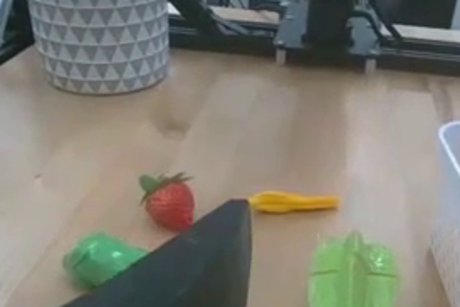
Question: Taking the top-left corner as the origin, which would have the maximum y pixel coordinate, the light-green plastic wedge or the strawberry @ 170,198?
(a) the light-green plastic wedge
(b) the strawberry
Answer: (a)

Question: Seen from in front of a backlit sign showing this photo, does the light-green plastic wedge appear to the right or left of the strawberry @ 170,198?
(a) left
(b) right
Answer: (b)

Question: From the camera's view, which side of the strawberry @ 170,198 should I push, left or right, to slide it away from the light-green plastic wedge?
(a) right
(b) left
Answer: (a)

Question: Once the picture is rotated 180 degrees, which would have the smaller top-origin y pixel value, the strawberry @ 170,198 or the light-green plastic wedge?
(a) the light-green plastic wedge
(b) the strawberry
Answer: (a)

